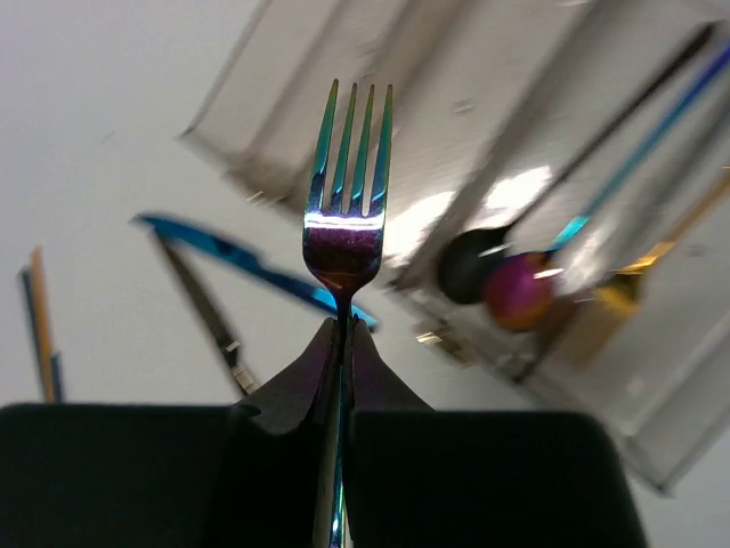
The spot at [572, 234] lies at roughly 26.7 cm from the camera.
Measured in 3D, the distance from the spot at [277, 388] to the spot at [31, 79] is 45.6 cm.
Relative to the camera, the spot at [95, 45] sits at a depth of 36.9 cm.
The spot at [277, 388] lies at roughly 8.9 cm from the camera.
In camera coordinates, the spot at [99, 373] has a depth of 37.5 cm.
